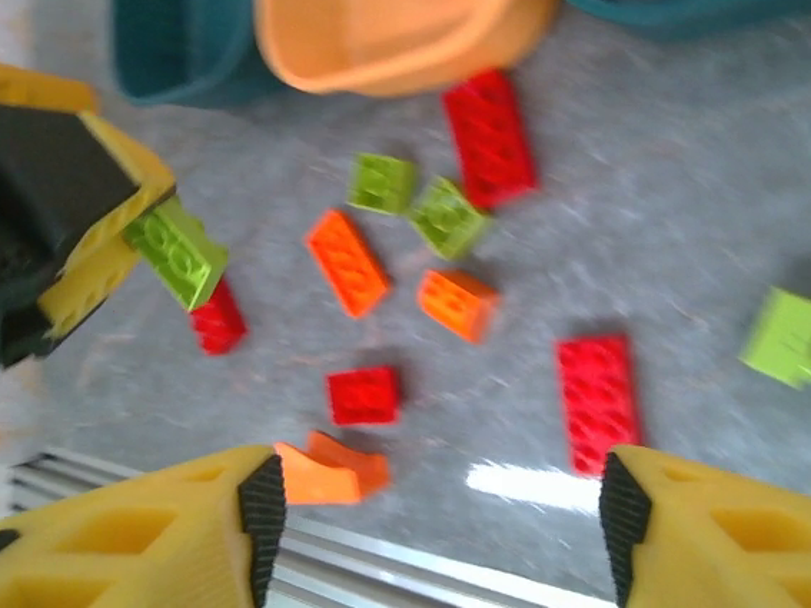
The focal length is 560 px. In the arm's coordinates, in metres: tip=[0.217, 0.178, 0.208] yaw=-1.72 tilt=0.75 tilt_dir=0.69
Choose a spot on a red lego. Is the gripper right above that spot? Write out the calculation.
Red lego: pixel (598, 396)
Where the gripper would land: (685, 341)
Error right in the image ≈ -0.035 m
Error up in the image ≈ -0.025 m
Image right, in the arm's axes = (cos(yaw), sin(yaw)) = (cos(-1.72), sin(-1.72)) = (-0.149, -0.989)
Image up, in the arm's axes = (-sin(yaw), cos(yaw)) = (0.989, -0.149)
Move = error right × image right + error up × image up = -0.035 × (-0.149, -0.989) + (-0.025) × (0.989, -0.149) = (-0.020, 0.038) m
Goal = tip + move = (0.217, 0.178) + (-0.020, 0.038) = (0.197, 0.216) m
Distance to move = √((-0.020)² + 0.038²) = 0.043 m
Lined up (within 0.02 m)? 0.043 ≥ 0.02, so no
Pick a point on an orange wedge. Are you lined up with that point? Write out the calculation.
Orange wedge: pixel (328, 468)
Where the gripper would land: (685, 341)
Error right in the image ≈ -0.193 m
Error up in the image ≈ -0.085 m
Image right, in the arm's axes = (cos(yaw), sin(yaw)) = (cos(-1.72), sin(-1.72)) = (-0.149, -0.989)
Image up, in the arm's axes = (-sin(yaw), cos(yaw)) = (0.989, -0.149)
Move = error right × image right + error up × image up = -0.193 × (-0.149, -0.989) + (-0.085) × (0.989, -0.149) = (-0.055, 0.204) m
Goal = tip + move = (0.217, 0.178) + (-0.055, 0.204) = (0.162, 0.382) m
Distance to move = √((-0.055)² + 0.204²) = 0.211 m
Lined up (within 0.02 m)? 0.211 ≥ 0.02, so no
